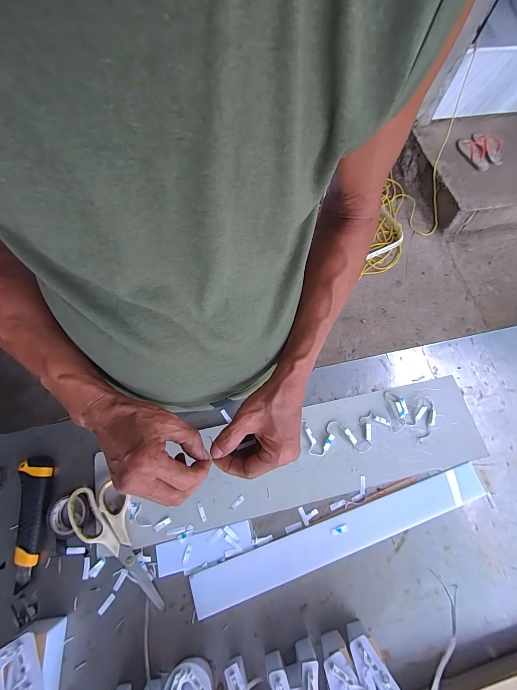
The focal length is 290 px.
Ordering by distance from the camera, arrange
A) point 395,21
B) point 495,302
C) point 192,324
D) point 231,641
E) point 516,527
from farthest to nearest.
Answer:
point 495,302, point 516,527, point 231,641, point 192,324, point 395,21

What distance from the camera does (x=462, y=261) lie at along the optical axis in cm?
154.6

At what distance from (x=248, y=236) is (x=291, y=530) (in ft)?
1.351

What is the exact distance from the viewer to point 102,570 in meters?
0.400

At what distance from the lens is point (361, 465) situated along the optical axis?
458mm

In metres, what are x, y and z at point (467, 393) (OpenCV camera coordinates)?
(0.365, 0.085, 0.513)

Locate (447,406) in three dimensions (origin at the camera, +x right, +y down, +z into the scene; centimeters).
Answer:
(31.9, 10.3, 49.6)

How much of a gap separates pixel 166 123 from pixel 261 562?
490mm

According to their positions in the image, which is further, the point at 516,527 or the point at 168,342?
the point at 516,527

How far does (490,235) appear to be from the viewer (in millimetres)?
1558

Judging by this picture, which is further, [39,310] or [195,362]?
[39,310]

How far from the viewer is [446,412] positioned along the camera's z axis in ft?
1.609

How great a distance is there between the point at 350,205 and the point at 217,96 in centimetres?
22.7

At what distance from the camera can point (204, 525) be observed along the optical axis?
42.2cm

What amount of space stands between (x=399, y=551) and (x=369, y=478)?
0.103m

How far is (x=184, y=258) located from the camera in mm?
225

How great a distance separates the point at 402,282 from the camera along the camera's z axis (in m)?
1.483

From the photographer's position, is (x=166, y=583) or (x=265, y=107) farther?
(x=166, y=583)

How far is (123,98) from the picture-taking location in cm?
13.6

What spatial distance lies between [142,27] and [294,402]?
0.287 m

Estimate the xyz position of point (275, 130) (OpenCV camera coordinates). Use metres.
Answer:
(0.010, -0.124, 0.170)

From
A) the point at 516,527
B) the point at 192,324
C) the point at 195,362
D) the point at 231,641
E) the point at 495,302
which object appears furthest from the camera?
the point at 495,302

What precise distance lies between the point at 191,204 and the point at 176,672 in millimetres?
489
